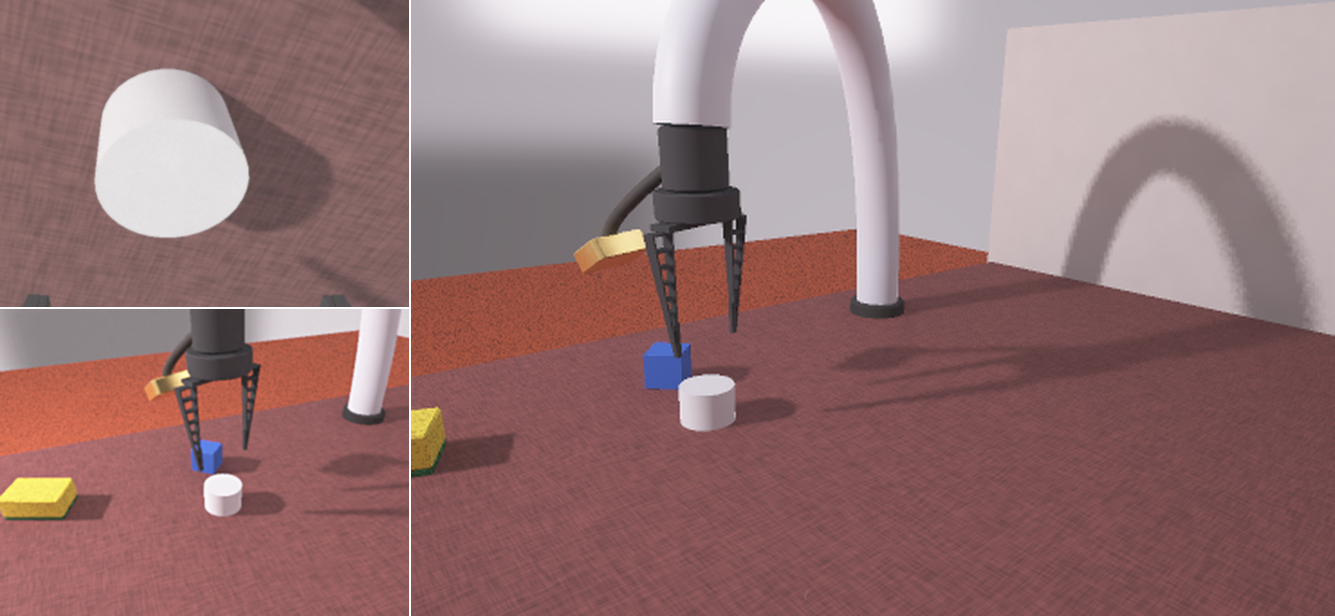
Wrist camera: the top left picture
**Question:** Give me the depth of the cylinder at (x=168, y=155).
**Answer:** 0.145 m

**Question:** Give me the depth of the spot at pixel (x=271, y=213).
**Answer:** 0.224 m

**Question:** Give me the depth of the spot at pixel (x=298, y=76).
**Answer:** 0.177 m

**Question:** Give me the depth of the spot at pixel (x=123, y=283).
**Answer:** 0.243 m

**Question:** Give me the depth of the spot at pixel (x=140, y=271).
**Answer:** 0.239 m

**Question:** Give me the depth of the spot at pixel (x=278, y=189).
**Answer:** 0.215 m

